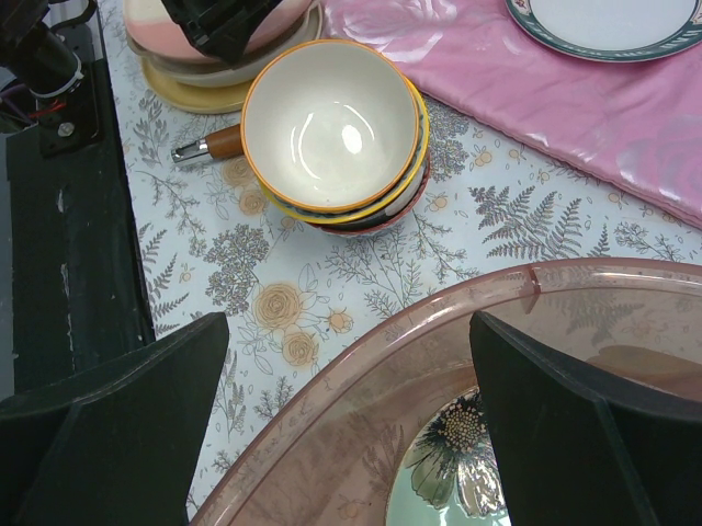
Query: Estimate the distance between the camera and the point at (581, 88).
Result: ~0.378 metres.
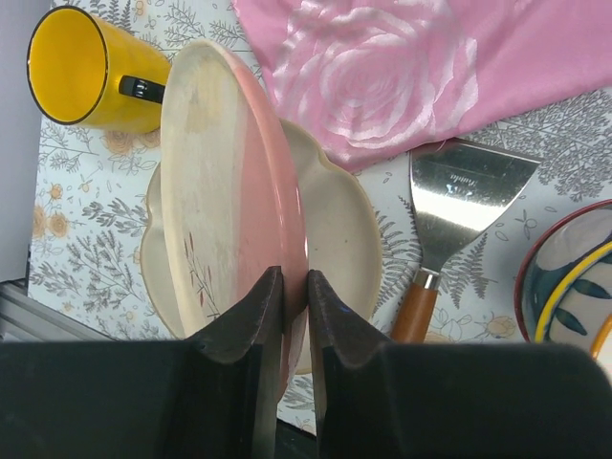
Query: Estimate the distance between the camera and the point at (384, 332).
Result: ~0.310 metres.
